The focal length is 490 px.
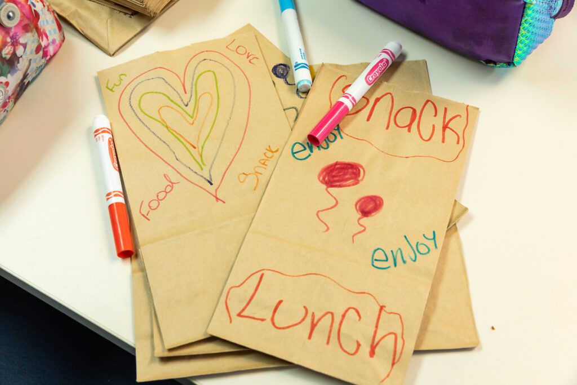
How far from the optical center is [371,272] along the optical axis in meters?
0.44

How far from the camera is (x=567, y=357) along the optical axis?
1.40 feet

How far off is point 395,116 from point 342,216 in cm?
14

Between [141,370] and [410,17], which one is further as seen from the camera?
[410,17]

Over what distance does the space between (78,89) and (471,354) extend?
20.0 inches

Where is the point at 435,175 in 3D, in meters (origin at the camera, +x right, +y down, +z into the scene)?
(0.15, -0.02, 0.50)

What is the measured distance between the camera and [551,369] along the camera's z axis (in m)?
0.42

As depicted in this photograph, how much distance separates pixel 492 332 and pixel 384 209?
0.48 feet

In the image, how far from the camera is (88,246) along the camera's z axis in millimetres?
486

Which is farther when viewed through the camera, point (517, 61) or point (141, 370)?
point (517, 61)

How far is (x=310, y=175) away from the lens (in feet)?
1.64

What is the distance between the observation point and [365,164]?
50 cm

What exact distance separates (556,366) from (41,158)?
0.55 metres

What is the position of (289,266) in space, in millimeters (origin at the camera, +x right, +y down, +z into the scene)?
(1, 68, 449)

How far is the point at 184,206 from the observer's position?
493 millimetres

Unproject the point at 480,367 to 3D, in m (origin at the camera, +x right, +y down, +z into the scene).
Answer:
(0.17, 0.15, 0.42)

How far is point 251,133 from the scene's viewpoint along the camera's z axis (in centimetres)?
53

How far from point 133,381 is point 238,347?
0.50 meters

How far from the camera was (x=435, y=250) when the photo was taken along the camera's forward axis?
457 millimetres

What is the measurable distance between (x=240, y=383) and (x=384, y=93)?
1.11 ft

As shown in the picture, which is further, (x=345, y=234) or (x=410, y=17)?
(x=410, y=17)
